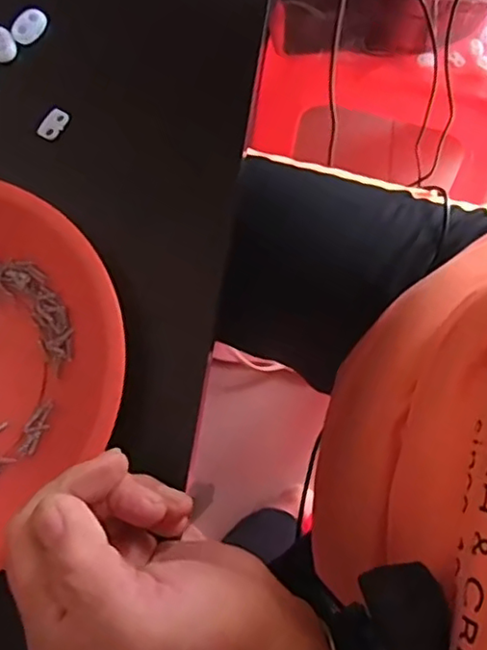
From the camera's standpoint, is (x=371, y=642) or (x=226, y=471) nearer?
(x=371, y=642)

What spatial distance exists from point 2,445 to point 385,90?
55.8cm

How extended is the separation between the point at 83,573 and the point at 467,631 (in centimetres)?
14.0

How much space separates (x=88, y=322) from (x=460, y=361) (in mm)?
185

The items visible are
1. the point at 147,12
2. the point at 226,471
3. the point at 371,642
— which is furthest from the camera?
the point at 226,471

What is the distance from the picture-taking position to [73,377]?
31.0 centimetres

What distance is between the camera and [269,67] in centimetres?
65.8

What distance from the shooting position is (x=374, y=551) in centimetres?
32.3

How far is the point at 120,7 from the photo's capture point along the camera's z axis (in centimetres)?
54.6

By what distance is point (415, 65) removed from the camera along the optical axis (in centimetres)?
64.1

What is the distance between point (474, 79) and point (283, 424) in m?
0.601

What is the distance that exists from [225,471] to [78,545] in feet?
2.707

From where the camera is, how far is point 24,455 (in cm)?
30.5

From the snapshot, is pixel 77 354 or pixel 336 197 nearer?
pixel 77 354

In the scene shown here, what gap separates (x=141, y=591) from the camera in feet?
0.681

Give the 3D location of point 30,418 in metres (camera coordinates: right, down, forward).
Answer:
(-0.104, 0.045, 0.309)

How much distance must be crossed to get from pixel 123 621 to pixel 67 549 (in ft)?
0.097

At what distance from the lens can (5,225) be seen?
317mm

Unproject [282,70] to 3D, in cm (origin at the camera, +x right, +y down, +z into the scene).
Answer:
(4.4, -28.9, 66.5)

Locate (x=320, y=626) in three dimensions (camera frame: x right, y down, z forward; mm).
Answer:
(33, 126, 264)

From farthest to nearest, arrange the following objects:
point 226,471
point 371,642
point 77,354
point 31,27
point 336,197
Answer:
point 226,471 > point 336,197 > point 31,27 > point 77,354 > point 371,642

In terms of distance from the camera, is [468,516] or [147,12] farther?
[147,12]

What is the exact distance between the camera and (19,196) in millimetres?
309
